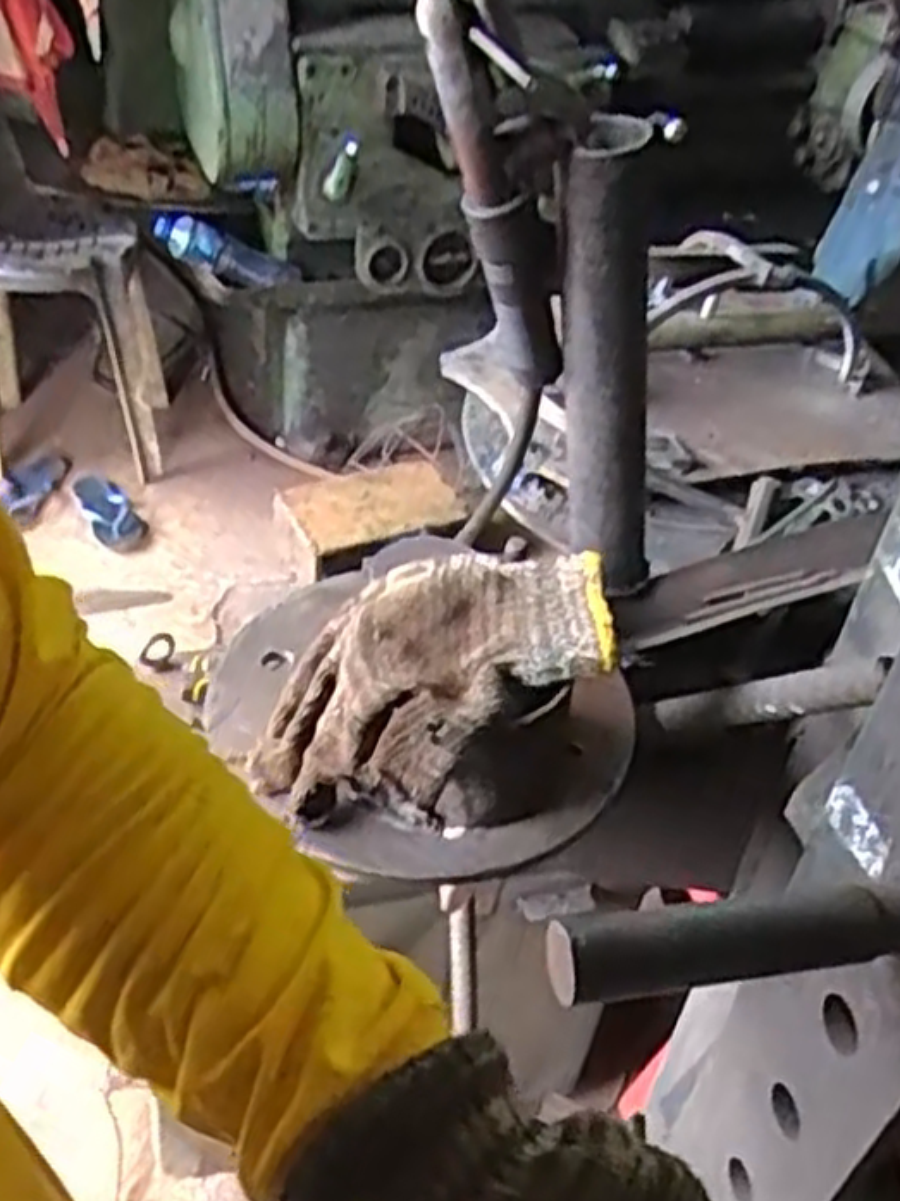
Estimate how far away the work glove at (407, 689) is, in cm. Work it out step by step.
Endpoints: (294, 825), (594, 551)
Real span ≈ 21.3 cm
Span in the image = sqrt((594 - 294)^2 + (825 - 551)^2) = 406 px
Focal length ≈ 1180 px
Depth = focal length * real span / span in the image = 1180 * 21.3 / 406 = 61.9 cm
